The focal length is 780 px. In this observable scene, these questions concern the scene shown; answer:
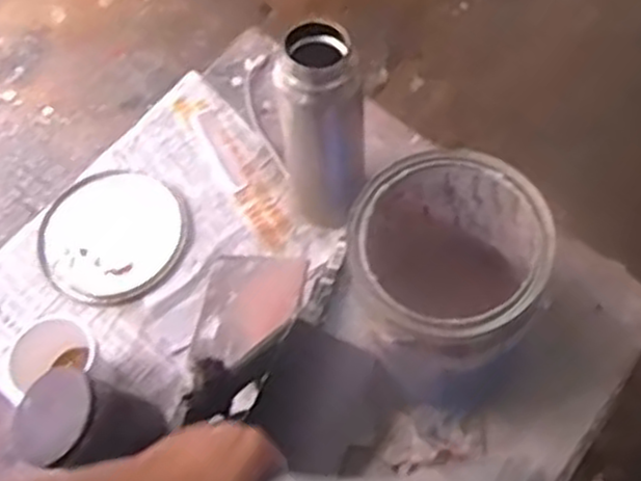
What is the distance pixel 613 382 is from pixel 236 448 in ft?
1.299

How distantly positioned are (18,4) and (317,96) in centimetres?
155.5

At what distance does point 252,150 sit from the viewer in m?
0.907

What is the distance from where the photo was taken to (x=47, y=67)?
6.409 ft

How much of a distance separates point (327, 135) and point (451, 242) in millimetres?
183

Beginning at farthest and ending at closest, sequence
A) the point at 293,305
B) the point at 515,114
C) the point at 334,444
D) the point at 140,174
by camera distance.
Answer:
the point at 515,114
the point at 140,174
the point at 293,305
the point at 334,444

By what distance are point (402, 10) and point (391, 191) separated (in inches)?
51.43

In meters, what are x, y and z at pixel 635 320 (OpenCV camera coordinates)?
(0.326, 0.084, 0.780)

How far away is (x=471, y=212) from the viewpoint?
0.755 m

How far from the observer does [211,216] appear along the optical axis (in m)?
0.885

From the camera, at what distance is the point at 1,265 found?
0.892 m

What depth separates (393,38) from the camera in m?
1.867

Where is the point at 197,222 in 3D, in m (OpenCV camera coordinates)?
(-0.131, -0.020, 0.881)

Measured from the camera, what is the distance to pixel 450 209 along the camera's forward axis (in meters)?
0.759

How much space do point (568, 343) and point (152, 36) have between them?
4.851 ft

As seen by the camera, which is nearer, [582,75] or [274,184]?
[274,184]

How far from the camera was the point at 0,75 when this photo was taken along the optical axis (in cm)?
193.7

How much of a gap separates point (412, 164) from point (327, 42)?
0.441ft

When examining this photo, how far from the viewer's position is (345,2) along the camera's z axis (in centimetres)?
193.0

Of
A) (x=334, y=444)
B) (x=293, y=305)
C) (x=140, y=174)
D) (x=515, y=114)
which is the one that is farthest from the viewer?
(x=515, y=114)

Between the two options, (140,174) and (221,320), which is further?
(140,174)

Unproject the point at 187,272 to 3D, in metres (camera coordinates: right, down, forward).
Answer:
(-0.138, 0.034, 0.858)

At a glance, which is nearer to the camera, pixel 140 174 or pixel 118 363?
pixel 118 363
